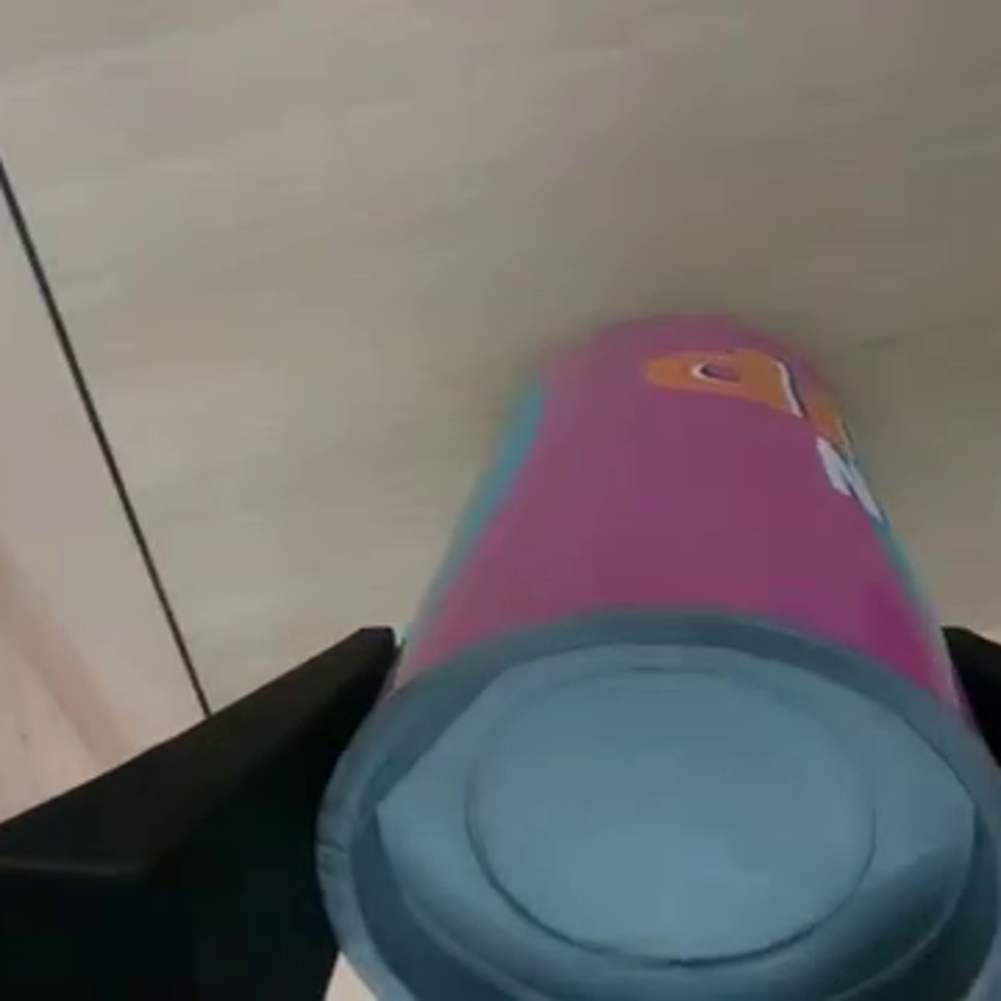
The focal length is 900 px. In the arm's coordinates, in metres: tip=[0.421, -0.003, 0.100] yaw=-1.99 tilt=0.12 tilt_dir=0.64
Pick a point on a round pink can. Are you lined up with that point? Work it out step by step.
Round pink can: pixel (674, 601)
Spot straight below the gripper: (673, 656)
Gap right in the image ≈ 0.001 m
Gap up in the image ≈ 0.023 m
Image right, in the arm's axes = (cos(yaw), sin(yaw)) = (cos(-1.99), sin(-1.99)) = (-0.407, -0.913)
Image up, in the arm's axes = (-sin(yaw), cos(yaw)) = (0.913, -0.407)
Move = gap right × image right + gap up × image up = 0.001 × (-0.407, -0.913) + 0.023 × (0.913, -0.407) = (0.021, -0.010) m
Target = tip + move = (0.421, -0.003) + (0.021, -0.010) = (0.442, -0.013) m
Length of the move = √(0.021² + (-0.010)²) = 0.023 m
Lined up (within 0.02 m)? 0.023 ≥ 0.02, so no
